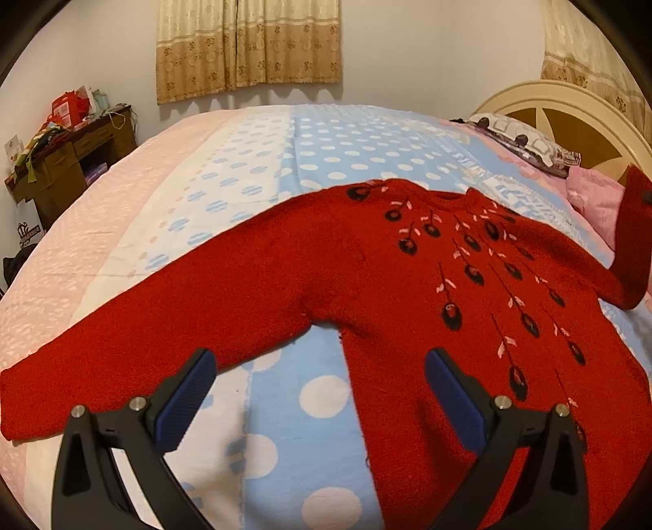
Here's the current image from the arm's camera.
the surface at (454, 388) ↔ the surface at (507, 345) distance:
12 centimeters
depth gap the surface at (507, 345) vs the surface at (454, 388):
7 centimeters
estimated depth of the surface at (300, 270):
21 centimeters
more distant of the surface at (248, 337) / the surface at (177, 133):
the surface at (177, 133)
depth to the surface at (465, 390):
7 centimeters
